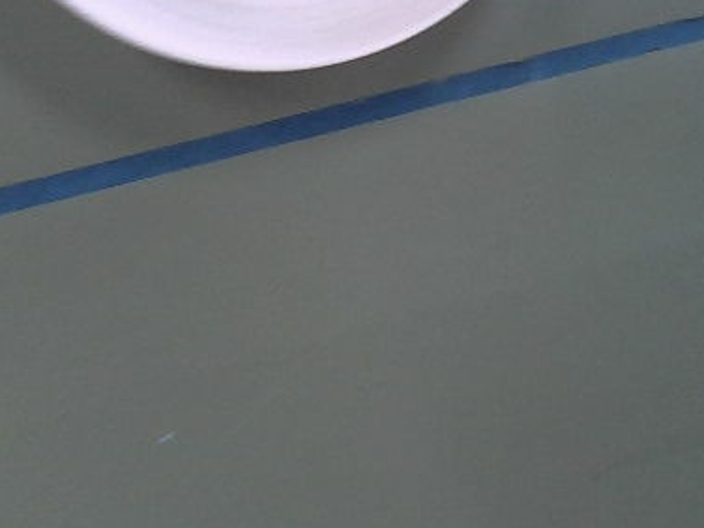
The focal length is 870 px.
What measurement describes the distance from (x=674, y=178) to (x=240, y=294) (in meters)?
0.178

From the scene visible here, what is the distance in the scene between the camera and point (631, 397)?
1.122 ft

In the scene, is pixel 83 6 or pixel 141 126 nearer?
pixel 83 6

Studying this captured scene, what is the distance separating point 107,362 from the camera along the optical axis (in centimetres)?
33.2

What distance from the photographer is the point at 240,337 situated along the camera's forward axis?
33.4 centimetres

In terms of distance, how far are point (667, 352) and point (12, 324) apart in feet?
0.829

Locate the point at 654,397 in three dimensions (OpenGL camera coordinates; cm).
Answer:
(12.0, -5.3, -34.2)

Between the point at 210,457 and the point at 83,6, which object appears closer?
the point at 83,6

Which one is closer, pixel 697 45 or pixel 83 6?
pixel 83 6

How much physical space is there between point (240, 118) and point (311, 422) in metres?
0.119

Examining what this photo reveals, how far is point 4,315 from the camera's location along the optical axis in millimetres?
330

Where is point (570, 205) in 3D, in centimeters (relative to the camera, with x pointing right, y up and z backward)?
(8.6, 2.3, -34.1)

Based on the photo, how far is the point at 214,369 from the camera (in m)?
0.334

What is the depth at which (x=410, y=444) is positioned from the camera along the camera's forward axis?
1.107ft

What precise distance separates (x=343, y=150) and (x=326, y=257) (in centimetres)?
4.2

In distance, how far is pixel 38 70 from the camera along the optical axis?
0.331 meters

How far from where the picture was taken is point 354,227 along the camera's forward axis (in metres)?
0.337

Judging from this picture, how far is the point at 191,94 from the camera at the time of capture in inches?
13.16

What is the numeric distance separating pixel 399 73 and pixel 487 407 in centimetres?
13.5

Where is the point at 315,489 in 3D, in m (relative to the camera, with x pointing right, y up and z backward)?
(-0.014, -0.086, -0.335)

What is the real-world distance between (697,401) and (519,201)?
0.353ft
